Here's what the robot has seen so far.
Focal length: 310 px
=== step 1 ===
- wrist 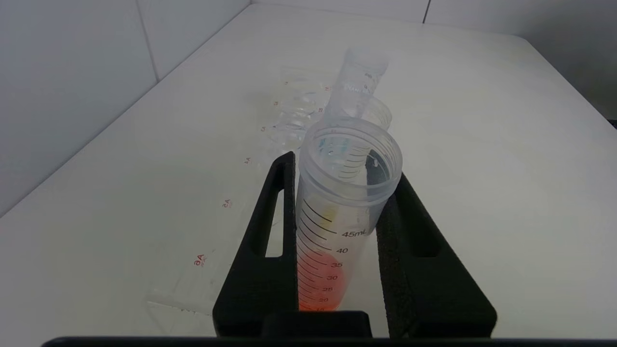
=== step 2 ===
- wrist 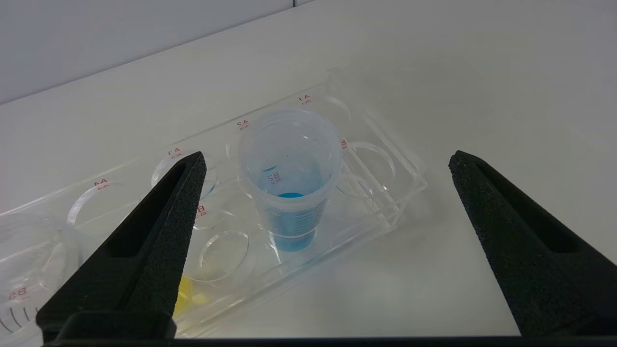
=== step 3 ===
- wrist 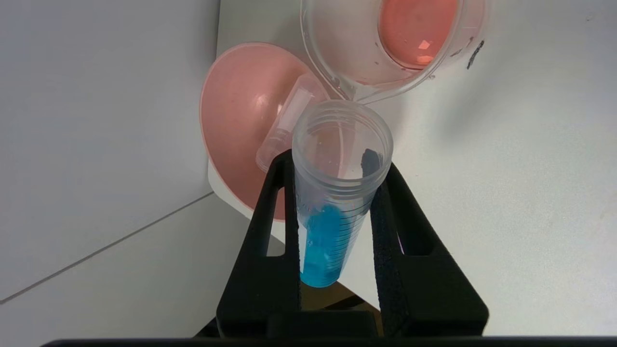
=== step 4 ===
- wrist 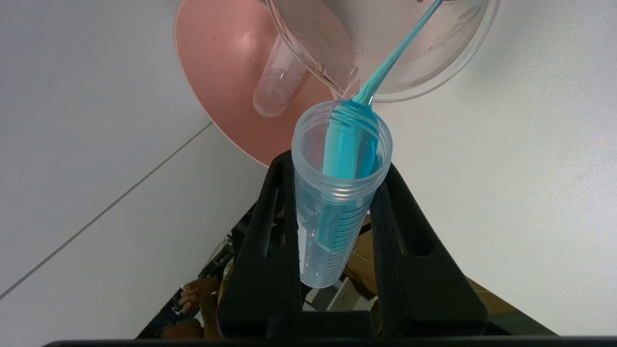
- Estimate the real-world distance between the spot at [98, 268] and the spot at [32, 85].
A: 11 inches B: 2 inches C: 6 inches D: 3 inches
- A
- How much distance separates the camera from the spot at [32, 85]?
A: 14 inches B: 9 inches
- B
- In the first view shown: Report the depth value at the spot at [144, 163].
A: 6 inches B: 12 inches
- B
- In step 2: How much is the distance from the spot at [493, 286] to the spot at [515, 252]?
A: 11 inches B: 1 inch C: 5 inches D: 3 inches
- C
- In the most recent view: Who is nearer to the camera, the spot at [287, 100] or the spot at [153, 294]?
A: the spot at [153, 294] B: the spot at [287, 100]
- B
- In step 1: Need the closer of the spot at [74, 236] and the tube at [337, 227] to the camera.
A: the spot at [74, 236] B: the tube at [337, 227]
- B
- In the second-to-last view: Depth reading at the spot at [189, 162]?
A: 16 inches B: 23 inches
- A
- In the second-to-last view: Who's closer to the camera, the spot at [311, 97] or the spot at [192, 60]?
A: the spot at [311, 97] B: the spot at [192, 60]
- A
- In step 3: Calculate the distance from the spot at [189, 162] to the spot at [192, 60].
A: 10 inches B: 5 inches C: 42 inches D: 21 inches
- B
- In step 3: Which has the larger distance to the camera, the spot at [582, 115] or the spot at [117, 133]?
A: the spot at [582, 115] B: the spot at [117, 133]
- B
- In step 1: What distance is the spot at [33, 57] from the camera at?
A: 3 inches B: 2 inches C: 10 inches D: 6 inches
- C
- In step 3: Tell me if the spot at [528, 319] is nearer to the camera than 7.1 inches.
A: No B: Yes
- A
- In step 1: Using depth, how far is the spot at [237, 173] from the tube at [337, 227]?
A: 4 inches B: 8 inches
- B
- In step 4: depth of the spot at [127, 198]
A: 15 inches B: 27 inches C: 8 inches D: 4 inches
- A
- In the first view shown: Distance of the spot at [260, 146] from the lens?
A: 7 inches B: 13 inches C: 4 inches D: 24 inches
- B
